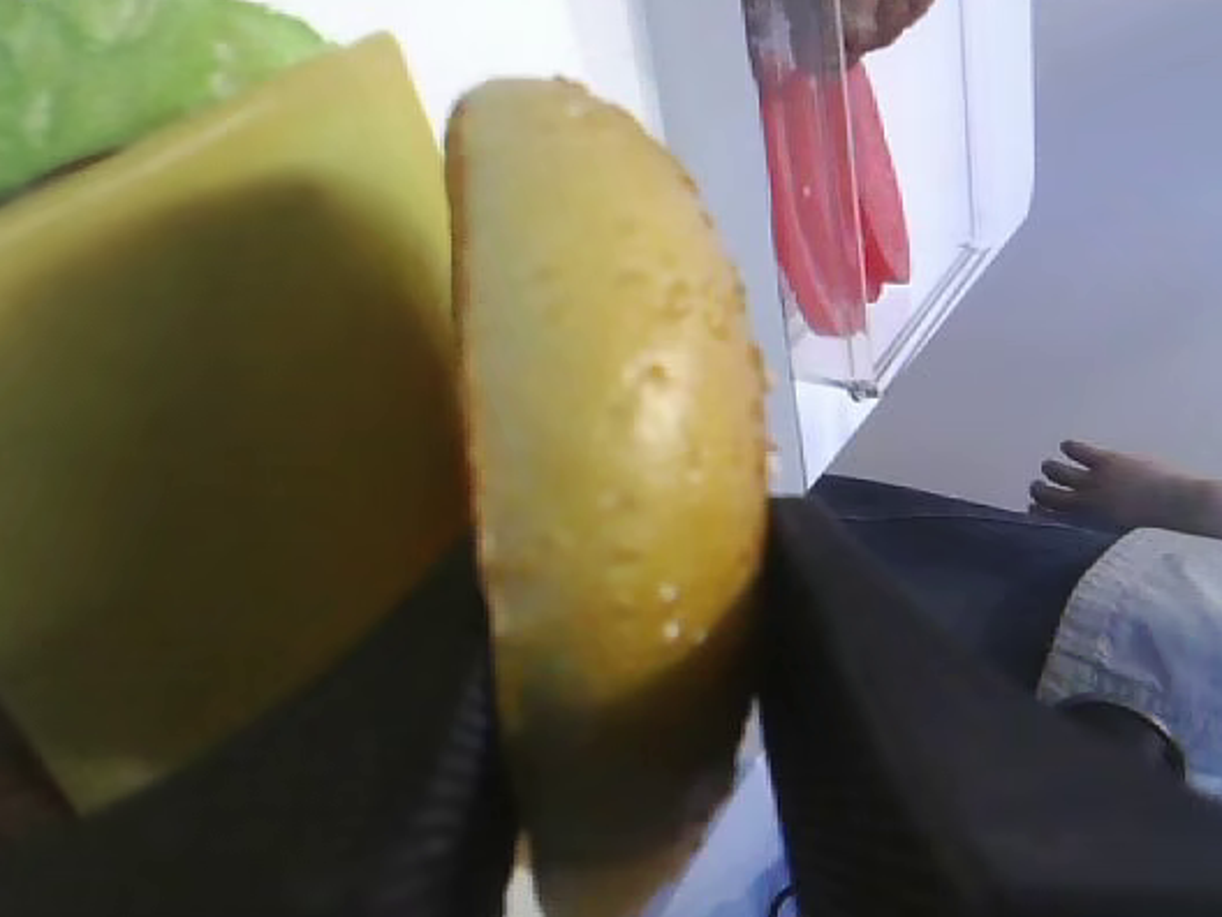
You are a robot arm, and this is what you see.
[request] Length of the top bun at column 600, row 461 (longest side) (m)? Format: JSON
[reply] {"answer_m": 0.078}
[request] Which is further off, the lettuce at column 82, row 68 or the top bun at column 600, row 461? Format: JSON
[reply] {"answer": "lettuce"}
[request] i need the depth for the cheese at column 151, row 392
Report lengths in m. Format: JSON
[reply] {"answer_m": 0.120}
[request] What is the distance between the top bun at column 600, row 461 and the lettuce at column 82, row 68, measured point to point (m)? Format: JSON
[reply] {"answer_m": 0.090}
